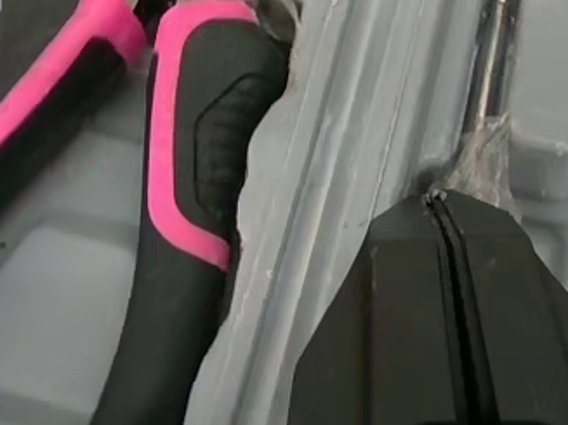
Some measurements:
> How far is the pink-and-black pliers seen at (178,141) from me, looking through this camera in centimeters? Answer in JSON.
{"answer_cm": 10.6}
> I'm trying to figure out if point (490,202) or point (383,269) is closer to the camera. Which? Answer in JSON.
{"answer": "point (383,269)"}
> Tell me the distance from the viewpoint to the thin metal rod seen at (494,39). (in centimeters) Answer in JSON.
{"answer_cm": 11.2}
> Along the viewing direction, how far away is point (214,130) in centimeters? Answer in JSON.
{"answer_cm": 10.8}
